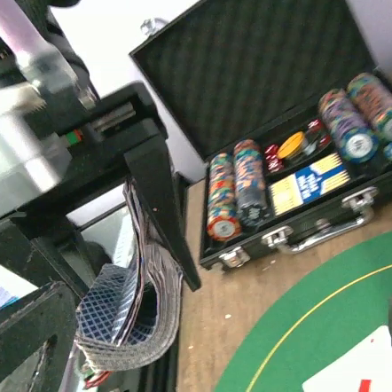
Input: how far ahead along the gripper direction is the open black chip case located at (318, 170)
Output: 30.8 centimetres
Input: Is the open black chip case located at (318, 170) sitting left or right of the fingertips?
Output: right
